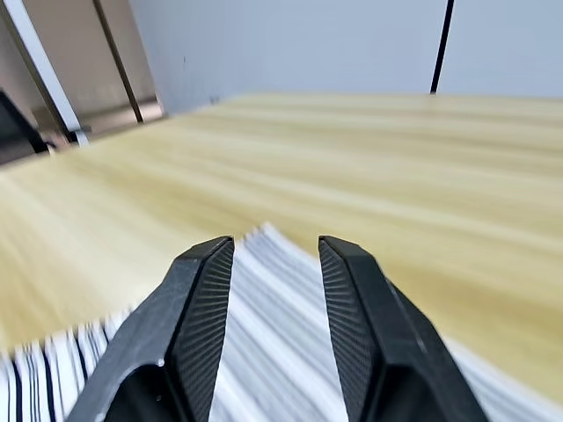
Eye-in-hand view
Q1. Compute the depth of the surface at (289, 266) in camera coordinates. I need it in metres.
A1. 0.225 m

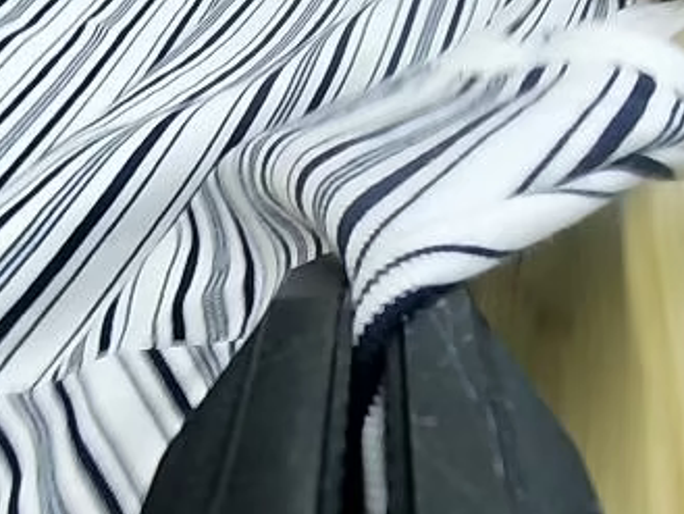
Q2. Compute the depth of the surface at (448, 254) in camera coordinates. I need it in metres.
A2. 0.074 m

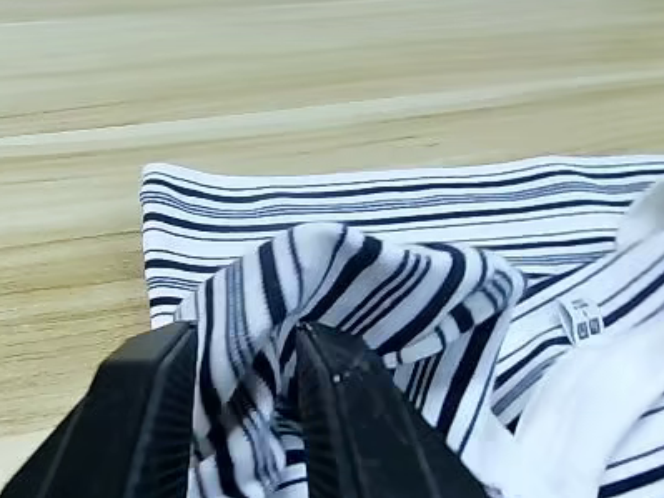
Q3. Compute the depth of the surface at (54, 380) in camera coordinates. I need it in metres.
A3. 0.137 m

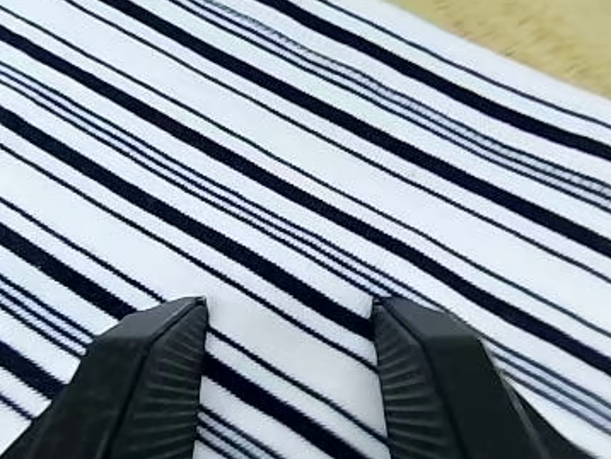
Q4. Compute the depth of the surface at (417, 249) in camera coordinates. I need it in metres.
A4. 0.107 m

